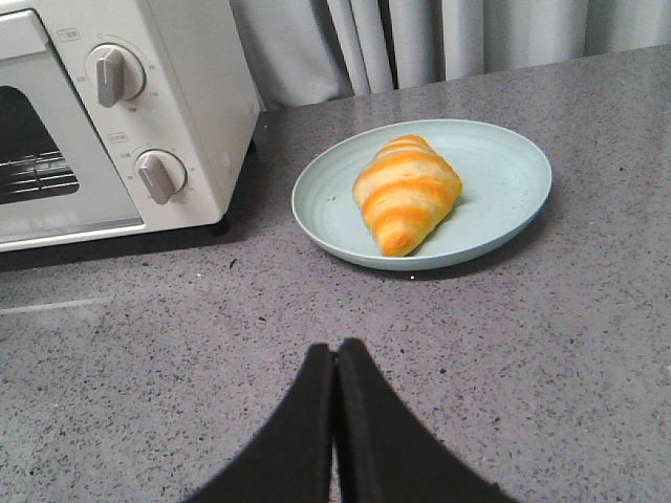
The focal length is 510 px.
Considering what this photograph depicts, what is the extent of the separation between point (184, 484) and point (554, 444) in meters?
0.184

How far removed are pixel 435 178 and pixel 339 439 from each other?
0.301 meters

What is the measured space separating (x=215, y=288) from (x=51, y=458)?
14.4cm

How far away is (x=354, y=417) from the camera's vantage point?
81 mm

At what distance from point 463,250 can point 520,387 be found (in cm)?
9.0

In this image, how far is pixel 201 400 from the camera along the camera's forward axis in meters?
0.303

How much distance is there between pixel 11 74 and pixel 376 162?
0.258 metres

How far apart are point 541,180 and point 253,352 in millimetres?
240

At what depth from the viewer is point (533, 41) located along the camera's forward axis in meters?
0.603

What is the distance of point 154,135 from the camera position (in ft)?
1.187

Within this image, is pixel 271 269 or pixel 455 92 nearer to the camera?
pixel 271 269

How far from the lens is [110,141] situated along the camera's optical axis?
0.370 metres

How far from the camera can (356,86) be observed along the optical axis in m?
0.627

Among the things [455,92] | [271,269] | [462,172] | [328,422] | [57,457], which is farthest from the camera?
[455,92]

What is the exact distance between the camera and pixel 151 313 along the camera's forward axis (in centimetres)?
37.3

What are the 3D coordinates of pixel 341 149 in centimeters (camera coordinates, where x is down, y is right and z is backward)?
(-8.5, 0.1, -47.5)

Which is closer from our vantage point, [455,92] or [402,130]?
[402,130]

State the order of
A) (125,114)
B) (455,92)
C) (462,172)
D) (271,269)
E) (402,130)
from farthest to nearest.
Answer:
(455,92), (402,130), (462,172), (271,269), (125,114)

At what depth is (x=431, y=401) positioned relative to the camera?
27.5 centimetres

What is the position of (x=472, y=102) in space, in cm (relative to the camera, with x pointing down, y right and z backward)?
(-14.9, 14.3, -55.5)

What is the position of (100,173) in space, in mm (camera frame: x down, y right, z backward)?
(-51, -181, -390)

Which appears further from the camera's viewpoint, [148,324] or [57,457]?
[148,324]

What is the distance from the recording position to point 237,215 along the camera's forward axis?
0.461 m
